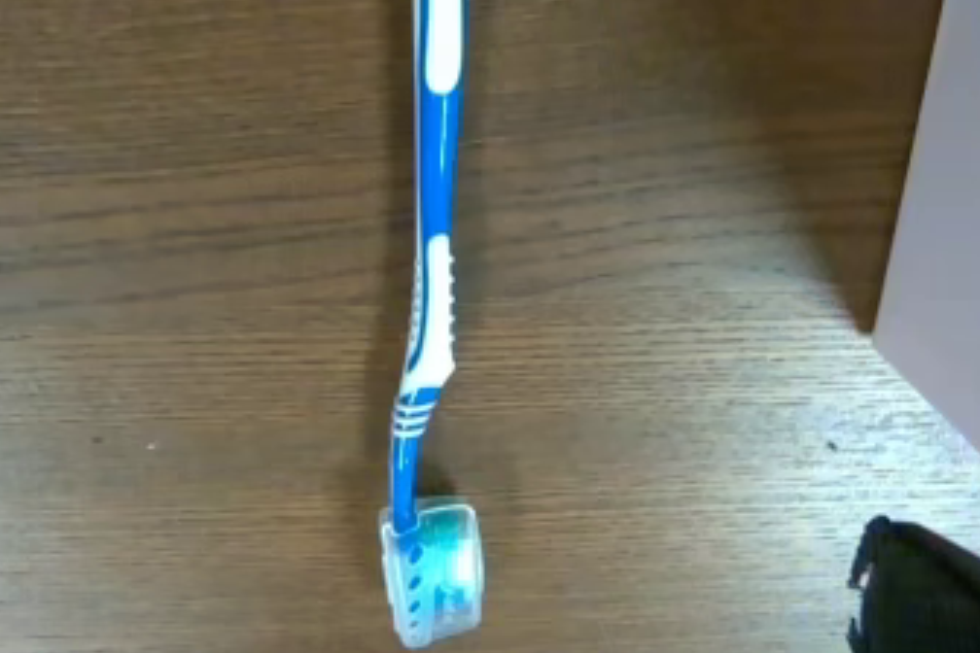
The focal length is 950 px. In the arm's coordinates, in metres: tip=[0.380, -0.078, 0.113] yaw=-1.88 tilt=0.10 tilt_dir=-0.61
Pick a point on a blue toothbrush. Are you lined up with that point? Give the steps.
Blue toothbrush: pixel (427, 529)
Where the gripper would land: (394, 200)
Offset right in the image ≈ 0.008 m
Offset up in the image ≈ -0.083 m
Image right, in the arm's axes = (cos(yaw), sin(yaw)) = (cos(-1.88), sin(-1.88)) = (-0.304, -0.953)
Image up, in the arm's axes = (-sin(yaw), cos(yaw)) = (0.953, -0.304)
Move = offset right · image right + offset up · image up = 0.008 · (-0.304, -0.953) + (-0.083) · (0.953, -0.304) = (-0.082, 0.018) m
New position = tip + move = (0.380, -0.078) + (-0.082, 0.018) = (0.298, -0.060) m
Distance to move = √((-0.082)² + 0.018²) = 0.084 m
Lined up (within 0.02 m)? 0.084 ≥ 0.02, so no
